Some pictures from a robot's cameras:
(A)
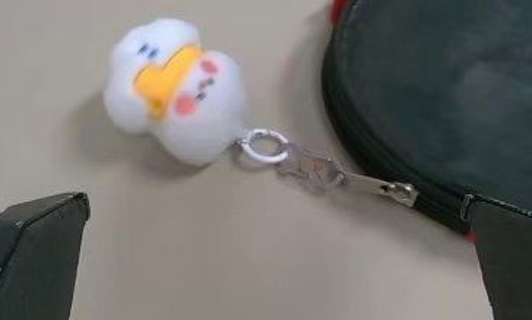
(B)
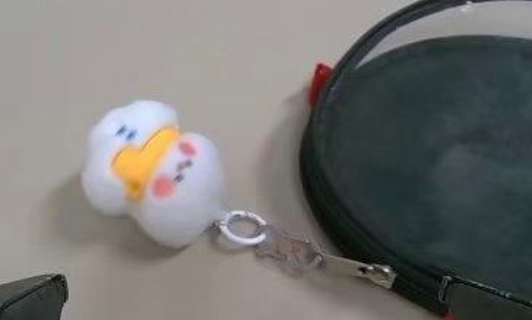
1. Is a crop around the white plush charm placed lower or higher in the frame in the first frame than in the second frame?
higher
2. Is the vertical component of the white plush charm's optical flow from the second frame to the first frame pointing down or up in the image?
up
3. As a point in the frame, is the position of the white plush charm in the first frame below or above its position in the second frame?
above
